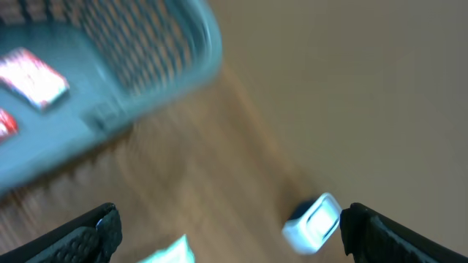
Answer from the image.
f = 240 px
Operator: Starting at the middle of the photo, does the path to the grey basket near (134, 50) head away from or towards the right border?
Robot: away from
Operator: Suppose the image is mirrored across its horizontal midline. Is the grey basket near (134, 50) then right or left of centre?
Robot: left
